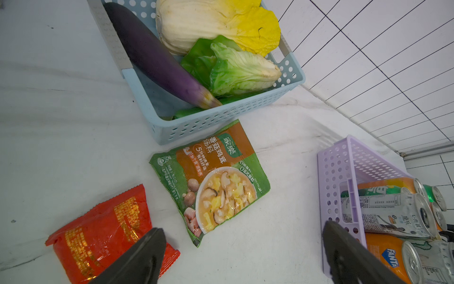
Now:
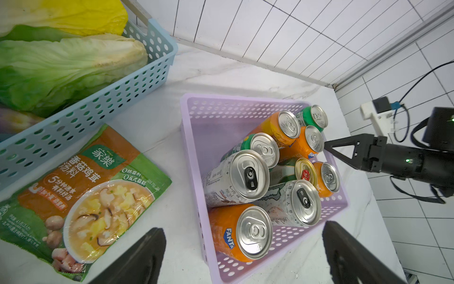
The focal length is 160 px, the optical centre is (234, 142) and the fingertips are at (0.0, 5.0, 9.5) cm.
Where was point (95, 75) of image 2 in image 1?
[251, 81]
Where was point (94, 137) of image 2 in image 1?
[226, 127]
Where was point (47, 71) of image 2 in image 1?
[237, 69]
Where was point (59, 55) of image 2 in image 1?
[243, 61]
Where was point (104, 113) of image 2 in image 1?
[241, 110]
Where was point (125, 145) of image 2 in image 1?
[245, 141]
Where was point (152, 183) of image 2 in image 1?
[257, 183]
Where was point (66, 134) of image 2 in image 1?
[220, 117]
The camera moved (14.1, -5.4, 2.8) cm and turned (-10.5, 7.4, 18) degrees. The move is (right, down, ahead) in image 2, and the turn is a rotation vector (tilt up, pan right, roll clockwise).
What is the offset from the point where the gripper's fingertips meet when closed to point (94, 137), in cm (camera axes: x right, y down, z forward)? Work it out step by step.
Same point in image 1: (226, 127)
Lens distortion: small
With the camera's turn undone = (226, 127) rotated by (10.5, -7.4, -18) degrees = (195, 103)
Disparity in x = 195 − 94 = 101 px
Pixels from centre = 195 − 234 = -39 px
Depth = (focal length × move right − pixels from centre × move ahead) / disparity = (160 × 14.1 − (-39) × 2.8) / 101 = (2256 − (-109.2)) / 101 = 2365.2 / 101 = 23.4 cm
Right of the camera ≈ -20.8 cm
Down from the camera ≈ -0.7 cm
From the fingertips = (right, down, depth) − fingertips = (-20.8, -0.7, 23.4) − (0.0, 5.0, 9.5) = (-20.8, -5.7, 13.9) cm
If I closed now, would that point be between the fingertips? no
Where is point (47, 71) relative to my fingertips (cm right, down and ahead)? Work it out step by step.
Same point in image 1: (237, 69)
Lens distortion: small
With the camera's turn undone = (237, 69) rotated by (10.5, -7.4, -18) degrees = (185, 35)
Disparity in x = 185 − 47 = 138 px
Pixels from centre = 185 − 234 = -49 px
Depth = (focal length × move right − pixels from centre × move ahead) / disparity = (160 × 14.1 − (-49) × 2.8) / 138 = (2256 − (-137.2)) / 138 = 2393.2 / 138 = 17.3 cm
Right of the camera ≈ -20.4 cm
Down from the camera ≈ -7.3 cm
From the fingertips = (right, down, depth) − fingertips = (-20.4, -7.3, 17.3) − (0.0, 5.0, 9.5) = (-20.4, -12.3, 7.8) cm
If I closed now, would that point be between the fingertips? no
